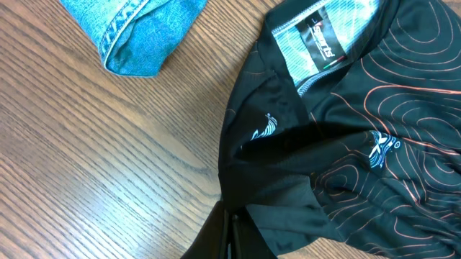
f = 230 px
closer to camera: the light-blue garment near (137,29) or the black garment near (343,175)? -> light-blue garment
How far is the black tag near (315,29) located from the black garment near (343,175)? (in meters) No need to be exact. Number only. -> 0.14
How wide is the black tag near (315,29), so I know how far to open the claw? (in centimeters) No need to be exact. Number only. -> 3
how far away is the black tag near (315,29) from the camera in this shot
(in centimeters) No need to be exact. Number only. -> 21
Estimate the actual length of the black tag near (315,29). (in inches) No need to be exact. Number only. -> 2
